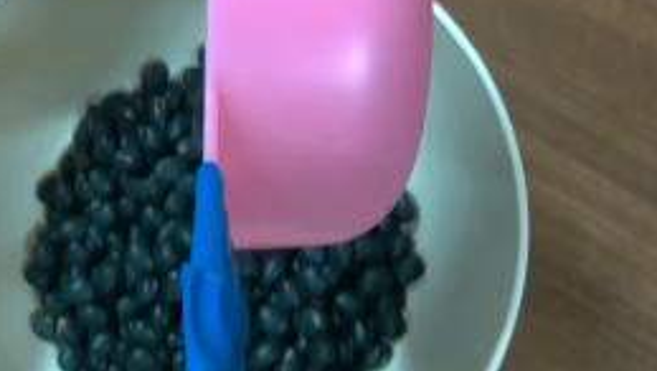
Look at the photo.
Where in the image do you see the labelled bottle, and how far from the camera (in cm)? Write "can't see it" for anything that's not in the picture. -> can't see it
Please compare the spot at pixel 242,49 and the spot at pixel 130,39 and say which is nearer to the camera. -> The spot at pixel 242,49.
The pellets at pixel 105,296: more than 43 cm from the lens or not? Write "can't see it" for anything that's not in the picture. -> Nope.
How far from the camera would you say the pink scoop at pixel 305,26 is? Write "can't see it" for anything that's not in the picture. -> ~12.8 cm.
